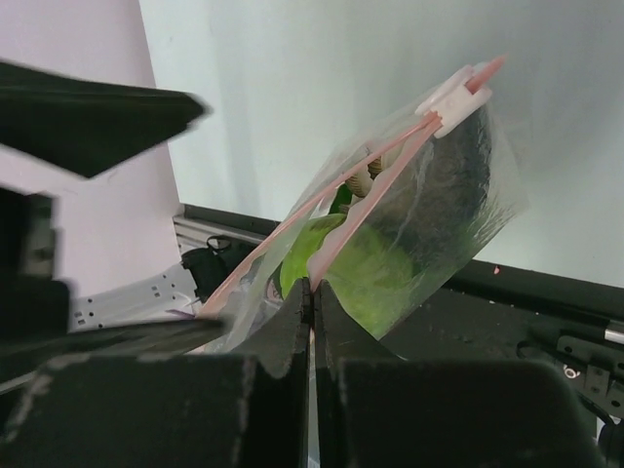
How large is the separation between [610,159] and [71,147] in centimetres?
36.6

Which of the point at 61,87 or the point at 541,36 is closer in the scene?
the point at 61,87

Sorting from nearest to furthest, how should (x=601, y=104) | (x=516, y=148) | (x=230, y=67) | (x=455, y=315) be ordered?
(x=601, y=104) → (x=516, y=148) → (x=455, y=315) → (x=230, y=67)

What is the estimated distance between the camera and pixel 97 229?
811mm

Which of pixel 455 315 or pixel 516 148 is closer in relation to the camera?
pixel 516 148

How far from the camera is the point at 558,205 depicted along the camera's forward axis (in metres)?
0.338

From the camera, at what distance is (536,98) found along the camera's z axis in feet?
1.065

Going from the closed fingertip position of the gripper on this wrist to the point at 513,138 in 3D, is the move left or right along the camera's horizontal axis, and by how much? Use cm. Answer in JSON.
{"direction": "right", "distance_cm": 18.2}

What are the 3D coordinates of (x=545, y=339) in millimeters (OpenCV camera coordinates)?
(229, 103, 377)

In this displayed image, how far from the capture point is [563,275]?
1.158 feet

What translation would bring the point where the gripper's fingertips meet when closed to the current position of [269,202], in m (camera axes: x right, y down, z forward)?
(-0.077, -0.074, 0.489)

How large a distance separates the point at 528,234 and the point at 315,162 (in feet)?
0.941

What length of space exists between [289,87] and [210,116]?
22.4 cm

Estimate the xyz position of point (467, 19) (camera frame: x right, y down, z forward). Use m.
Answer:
(0.138, -0.199, 0.346)

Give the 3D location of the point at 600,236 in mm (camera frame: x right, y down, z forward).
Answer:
(242, 0, 322)

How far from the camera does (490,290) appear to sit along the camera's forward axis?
41.2 centimetres

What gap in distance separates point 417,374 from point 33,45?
0.913m

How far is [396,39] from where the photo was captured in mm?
399

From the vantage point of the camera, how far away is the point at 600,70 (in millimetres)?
290

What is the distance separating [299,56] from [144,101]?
40.8 cm

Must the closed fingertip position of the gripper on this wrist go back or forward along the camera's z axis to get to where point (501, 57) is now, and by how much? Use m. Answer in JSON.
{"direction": "forward", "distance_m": 0.177}

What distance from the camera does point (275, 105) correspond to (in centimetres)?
55.9

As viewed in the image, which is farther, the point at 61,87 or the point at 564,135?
the point at 564,135

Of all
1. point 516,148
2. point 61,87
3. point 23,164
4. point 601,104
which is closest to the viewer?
point 61,87

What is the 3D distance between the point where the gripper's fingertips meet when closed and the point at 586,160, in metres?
0.289

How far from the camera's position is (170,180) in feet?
2.961
